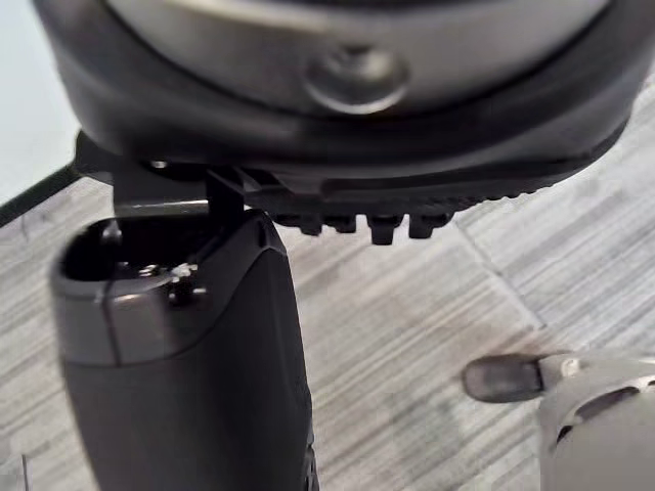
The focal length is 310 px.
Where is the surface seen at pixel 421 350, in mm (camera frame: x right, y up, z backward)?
(161, -186, -570)

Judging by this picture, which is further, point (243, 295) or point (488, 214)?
point (488, 214)

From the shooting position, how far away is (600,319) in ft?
1.748

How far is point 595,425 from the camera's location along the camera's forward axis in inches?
8.69

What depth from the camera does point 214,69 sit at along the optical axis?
47 mm

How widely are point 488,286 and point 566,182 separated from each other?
25.6 cm

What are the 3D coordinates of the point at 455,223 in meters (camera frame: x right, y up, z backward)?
(0.241, 0.051, -0.610)

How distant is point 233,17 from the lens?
1.68 inches

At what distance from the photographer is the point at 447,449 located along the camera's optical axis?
1.733 ft

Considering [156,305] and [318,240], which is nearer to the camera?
[156,305]

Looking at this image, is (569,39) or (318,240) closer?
(569,39)

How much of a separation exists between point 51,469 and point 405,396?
2.506ft

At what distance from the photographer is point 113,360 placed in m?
0.046

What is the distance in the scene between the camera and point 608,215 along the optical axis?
0.569 meters

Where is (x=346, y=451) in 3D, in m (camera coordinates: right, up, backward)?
(0.023, -0.362, -0.554)

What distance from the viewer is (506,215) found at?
599 millimetres

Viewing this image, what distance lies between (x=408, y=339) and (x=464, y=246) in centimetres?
20.8

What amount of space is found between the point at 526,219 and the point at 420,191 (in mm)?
630

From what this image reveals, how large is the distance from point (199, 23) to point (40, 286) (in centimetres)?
99.7

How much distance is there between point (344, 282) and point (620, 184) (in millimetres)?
553

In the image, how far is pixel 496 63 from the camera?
4.5 cm
